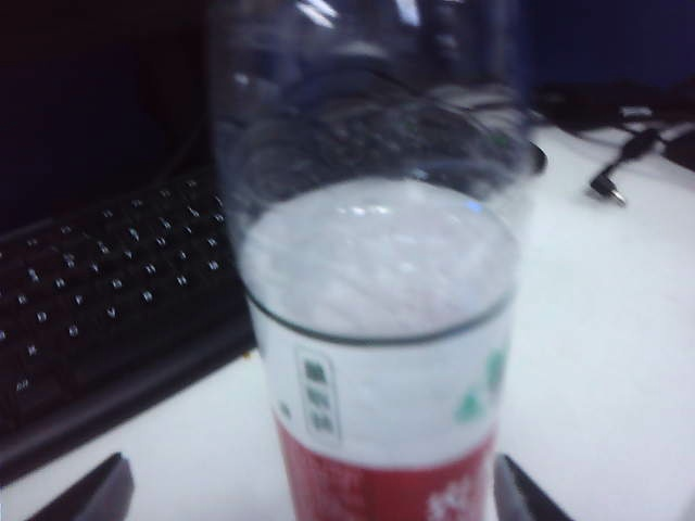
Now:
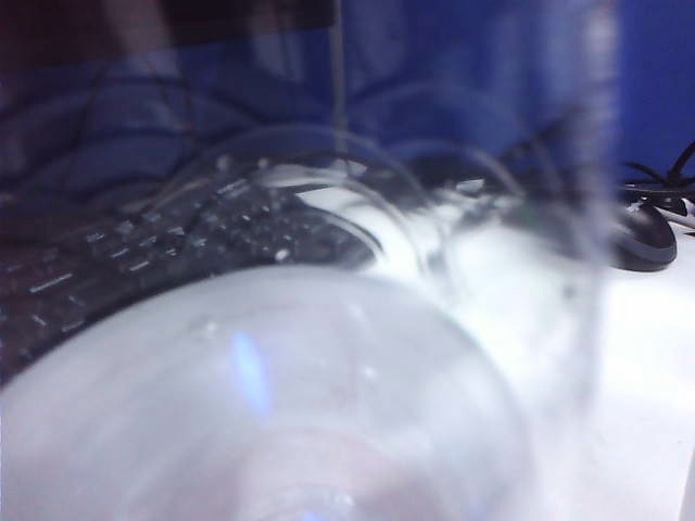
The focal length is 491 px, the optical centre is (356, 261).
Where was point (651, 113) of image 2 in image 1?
out of view
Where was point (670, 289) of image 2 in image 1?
out of view
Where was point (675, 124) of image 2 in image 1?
out of view
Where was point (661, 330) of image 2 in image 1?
out of view
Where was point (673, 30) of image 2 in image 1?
out of view
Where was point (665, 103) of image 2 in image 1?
out of view
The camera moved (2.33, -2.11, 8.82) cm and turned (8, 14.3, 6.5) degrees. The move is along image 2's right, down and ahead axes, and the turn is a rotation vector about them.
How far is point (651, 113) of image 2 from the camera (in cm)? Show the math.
Match in image 1: out of view, so can't triangulate
Estimated depth ≈ 44.4 cm
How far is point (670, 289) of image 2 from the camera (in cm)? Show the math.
Match in image 1: out of view, so can't triangulate
Estimated depth ≈ 29.1 cm
